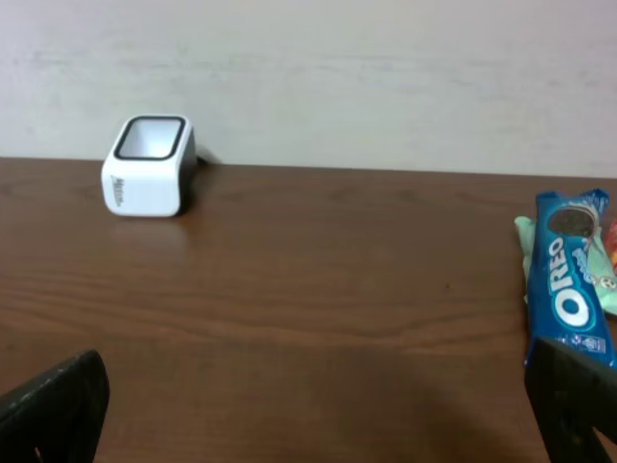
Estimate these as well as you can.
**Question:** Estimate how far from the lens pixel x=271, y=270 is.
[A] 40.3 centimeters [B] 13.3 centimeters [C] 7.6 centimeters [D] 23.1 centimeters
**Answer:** A

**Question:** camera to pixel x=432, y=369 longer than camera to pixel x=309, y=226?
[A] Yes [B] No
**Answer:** B

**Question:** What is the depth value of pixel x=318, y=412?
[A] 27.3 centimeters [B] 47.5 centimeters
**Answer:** A

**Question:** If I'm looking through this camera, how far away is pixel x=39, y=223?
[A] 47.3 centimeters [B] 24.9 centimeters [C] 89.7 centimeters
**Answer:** A

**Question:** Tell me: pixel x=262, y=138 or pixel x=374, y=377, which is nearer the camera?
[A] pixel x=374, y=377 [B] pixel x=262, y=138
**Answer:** A

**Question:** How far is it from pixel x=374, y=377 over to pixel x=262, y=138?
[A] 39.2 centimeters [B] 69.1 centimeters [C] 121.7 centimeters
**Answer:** A

